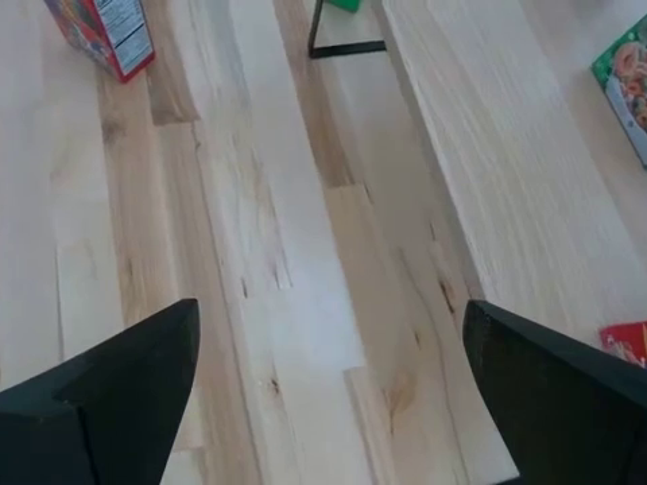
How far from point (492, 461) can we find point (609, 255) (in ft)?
0.63

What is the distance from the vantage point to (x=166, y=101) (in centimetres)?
38.2

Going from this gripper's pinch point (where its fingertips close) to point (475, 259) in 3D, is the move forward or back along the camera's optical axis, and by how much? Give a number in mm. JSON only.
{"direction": "forward", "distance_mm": 110}

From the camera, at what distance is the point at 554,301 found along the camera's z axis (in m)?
0.22

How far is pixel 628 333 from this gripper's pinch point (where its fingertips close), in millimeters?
166

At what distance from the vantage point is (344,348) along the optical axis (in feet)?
1.12

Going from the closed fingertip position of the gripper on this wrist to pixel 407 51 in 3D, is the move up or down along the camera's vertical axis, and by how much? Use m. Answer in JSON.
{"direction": "up", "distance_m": 0.128}

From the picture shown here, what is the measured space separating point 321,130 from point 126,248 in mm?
199

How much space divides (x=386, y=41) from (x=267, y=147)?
15.5cm

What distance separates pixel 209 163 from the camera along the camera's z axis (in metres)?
0.37

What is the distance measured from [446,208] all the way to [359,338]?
0.499ft

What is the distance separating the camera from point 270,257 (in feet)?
1.16

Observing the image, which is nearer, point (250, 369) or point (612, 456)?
point (612, 456)

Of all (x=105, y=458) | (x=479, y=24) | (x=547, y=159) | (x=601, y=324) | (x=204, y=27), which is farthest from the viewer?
(x=204, y=27)

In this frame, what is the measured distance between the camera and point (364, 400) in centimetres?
33.3

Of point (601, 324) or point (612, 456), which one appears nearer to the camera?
point (612, 456)

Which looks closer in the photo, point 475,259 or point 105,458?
point 105,458

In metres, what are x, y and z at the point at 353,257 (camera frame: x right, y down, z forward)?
(0.024, 0.013, 0.367)

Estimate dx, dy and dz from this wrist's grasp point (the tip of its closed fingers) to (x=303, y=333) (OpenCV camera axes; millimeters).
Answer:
(-19, 52, 231)

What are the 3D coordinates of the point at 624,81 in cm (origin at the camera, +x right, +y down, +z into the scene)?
(16.7, -9.0, 25.4)

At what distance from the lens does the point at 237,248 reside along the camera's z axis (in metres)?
0.35

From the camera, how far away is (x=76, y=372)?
0.210 feet

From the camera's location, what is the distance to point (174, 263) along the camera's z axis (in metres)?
0.34

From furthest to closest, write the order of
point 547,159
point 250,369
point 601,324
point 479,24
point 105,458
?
point 250,369, point 479,24, point 547,159, point 601,324, point 105,458

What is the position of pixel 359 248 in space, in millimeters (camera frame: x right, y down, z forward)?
(29, 5, 370)

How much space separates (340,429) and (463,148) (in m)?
0.22

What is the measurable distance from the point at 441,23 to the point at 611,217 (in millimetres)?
145
